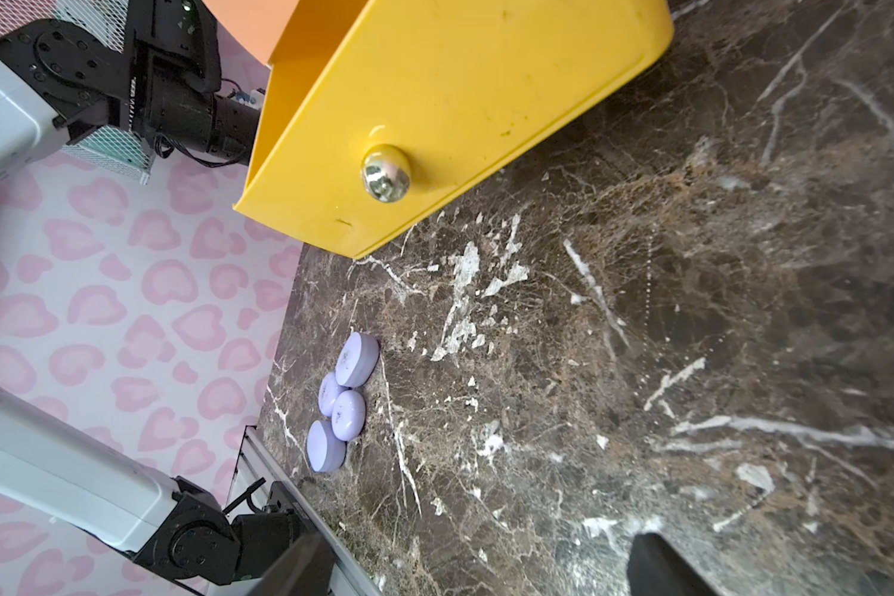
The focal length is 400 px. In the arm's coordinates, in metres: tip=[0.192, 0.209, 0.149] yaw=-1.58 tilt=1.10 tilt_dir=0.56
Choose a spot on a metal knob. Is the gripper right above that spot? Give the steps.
Metal knob: pixel (383, 164)
Going straight down, the gripper lands at: (698, 535)
Offset right in the picture ≈ -0.045 m
Offset up in the picture ≈ 0.137 m
Picture right, in the arm's axes = (cos(yaw), sin(yaw)) = (cos(-1.58), sin(-1.58)) = (-0.009, -1.000)
Picture up, in the arm's axes = (-sin(yaw), cos(yaw)) = (1.000, -0.009)
Move = offset right · picture right + offset up · picture up = -0.045 · (-0.009, -1.000) + 0.137 · (1.000, -0.009) = (0.137, 0.044) m
Goal = tip + move = (0.192, 0.209) + (0.137, 0.044) = (0.329, 0.253) m
Length of the move = √(0.137² + 0.044²) = 0.144 m
Lined up (within 0.02 m)? 0.144 ≥ 0.02, so no
